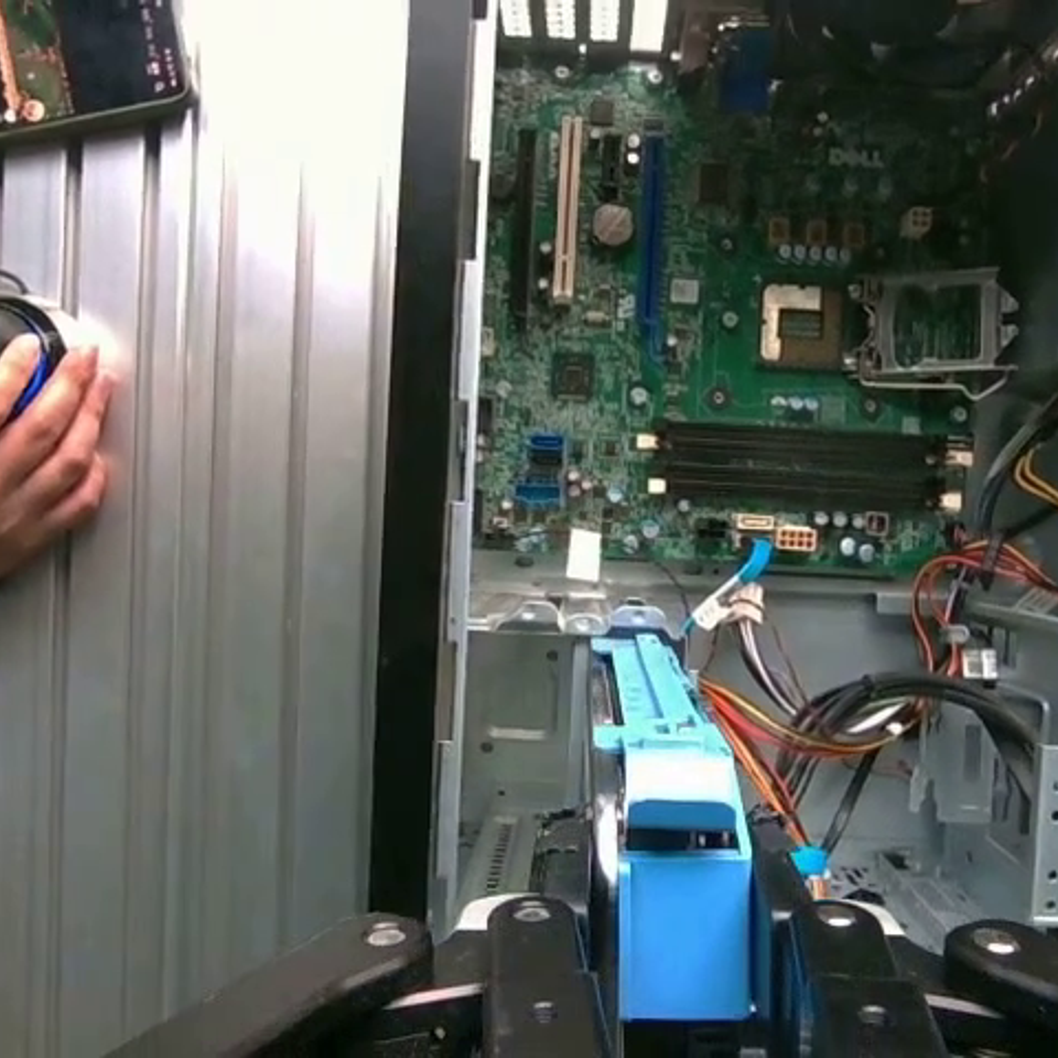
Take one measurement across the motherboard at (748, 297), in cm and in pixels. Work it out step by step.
True span ≈ 22.7 cm
Edge pixels: (731, 558), (762, 87)
Apparent span = √((762 − 731)² + (558 − 87)²) = 472 px
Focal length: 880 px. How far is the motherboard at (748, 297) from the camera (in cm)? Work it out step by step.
Depth = focal length × true span ÷ apparent span = 880 × 22.7 ÷ 472 = 42.3 cm
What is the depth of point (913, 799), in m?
0.390
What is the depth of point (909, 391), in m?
0.427
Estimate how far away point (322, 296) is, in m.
0.440
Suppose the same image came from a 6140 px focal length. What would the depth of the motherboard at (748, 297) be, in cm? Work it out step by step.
Depth = focal length × true span ÷ apparent span = 6140 × 22.7 ÷ 472 = 295.3 cm
